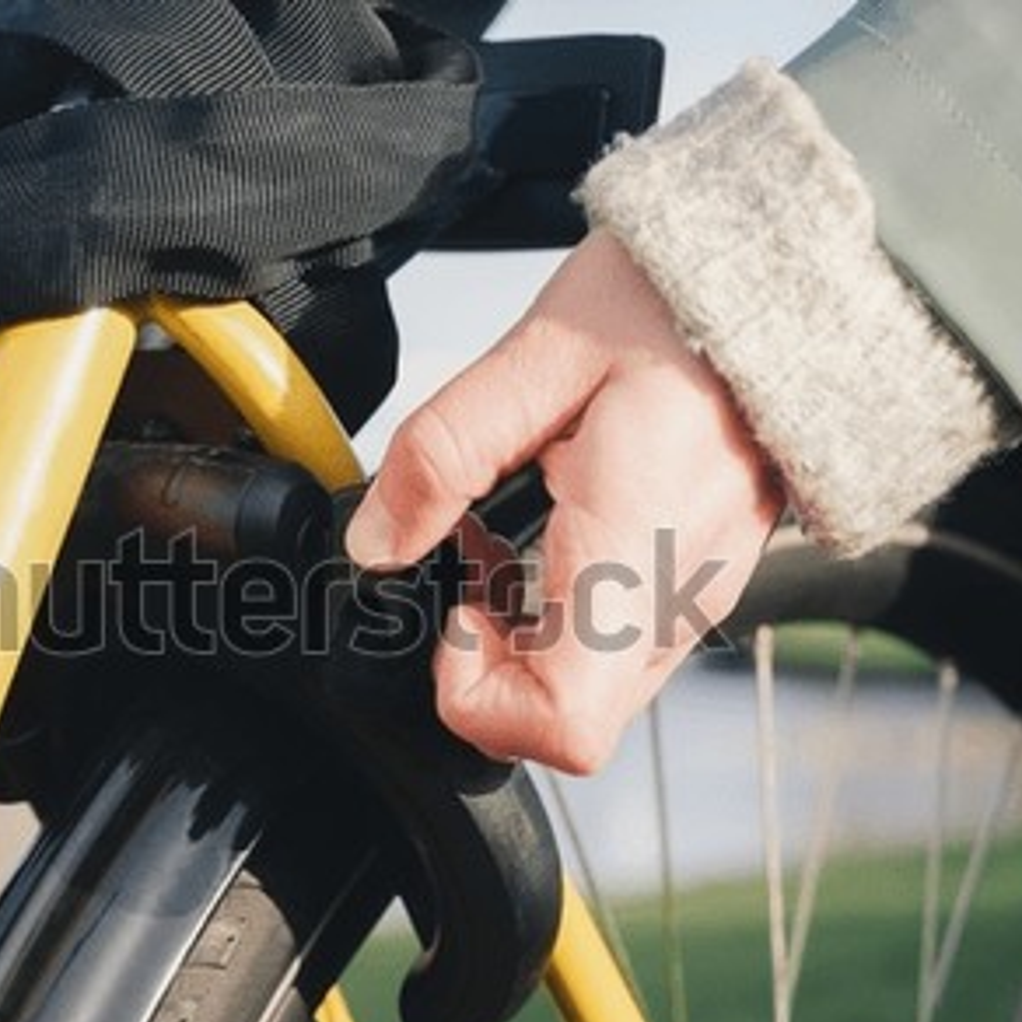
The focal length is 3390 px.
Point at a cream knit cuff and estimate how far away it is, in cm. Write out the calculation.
Position in the image: (799, 306)
Edge pixels: (677, 120), (929, 502)
Span in the image = √((929 - 677)² + (502 - 120)²) = 458 px
Actual span ≈ 11.5 cm
Distance from the camera = focal length · actual span / span in the image = 3390 · 11.5 / 458 = 85.1 cm
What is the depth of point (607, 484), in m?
0.841
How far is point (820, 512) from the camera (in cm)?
86.1
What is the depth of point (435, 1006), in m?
0.958
